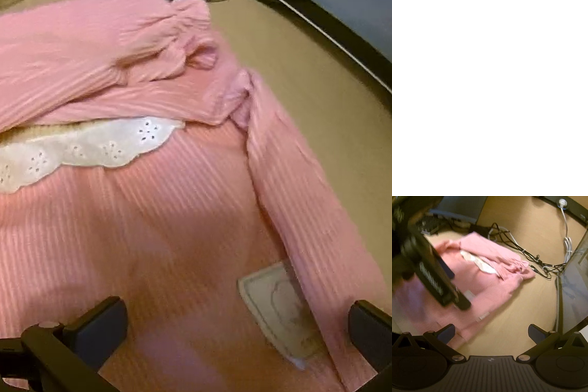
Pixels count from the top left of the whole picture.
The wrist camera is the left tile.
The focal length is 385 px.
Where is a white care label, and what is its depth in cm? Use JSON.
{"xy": [282, 309], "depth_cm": 16.7}
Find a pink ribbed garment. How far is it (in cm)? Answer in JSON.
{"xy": [111, 221], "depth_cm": 16.6}
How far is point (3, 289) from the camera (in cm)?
13.4
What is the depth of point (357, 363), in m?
0.151
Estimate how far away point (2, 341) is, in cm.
8.4
